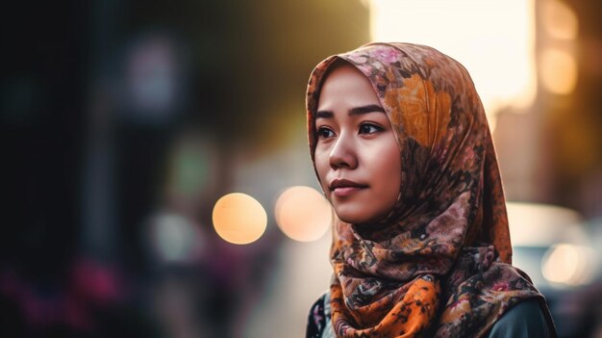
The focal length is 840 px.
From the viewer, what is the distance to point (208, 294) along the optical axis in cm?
1192

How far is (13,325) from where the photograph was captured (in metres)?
6.72

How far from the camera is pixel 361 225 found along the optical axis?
98.9 inches

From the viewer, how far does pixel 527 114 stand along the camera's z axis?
59.0 meters

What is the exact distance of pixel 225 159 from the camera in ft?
71.5

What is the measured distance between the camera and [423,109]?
8.04 ft

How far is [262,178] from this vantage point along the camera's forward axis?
27141 millimetres

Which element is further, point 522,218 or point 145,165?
point 145,165

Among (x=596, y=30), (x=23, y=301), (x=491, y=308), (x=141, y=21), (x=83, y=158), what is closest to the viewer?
(x=491, y=308)

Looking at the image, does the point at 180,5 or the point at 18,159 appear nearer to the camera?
the point at 18,159

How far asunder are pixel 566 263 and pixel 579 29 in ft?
89.0

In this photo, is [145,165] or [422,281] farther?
[145,165]

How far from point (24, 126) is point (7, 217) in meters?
1.30

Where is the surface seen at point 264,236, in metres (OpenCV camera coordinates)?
(-0.76, 1.42, 17.66)

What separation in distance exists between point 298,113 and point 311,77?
2232 centimetres

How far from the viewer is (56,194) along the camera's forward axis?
10258mm

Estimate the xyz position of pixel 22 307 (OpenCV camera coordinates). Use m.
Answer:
(-2.42, 1.21, 7.31)

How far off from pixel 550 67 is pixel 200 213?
1236 inches

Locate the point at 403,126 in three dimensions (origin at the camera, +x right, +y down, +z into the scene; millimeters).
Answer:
(291, -120, 2383)

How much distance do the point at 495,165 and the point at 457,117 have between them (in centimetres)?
20

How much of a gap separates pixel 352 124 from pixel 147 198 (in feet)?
39.8

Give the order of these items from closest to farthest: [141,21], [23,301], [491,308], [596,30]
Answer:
1. [491,308]
2. [23,301]
3. [141,21]
4. [596,30]

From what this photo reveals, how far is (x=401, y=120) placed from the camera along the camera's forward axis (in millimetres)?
2389
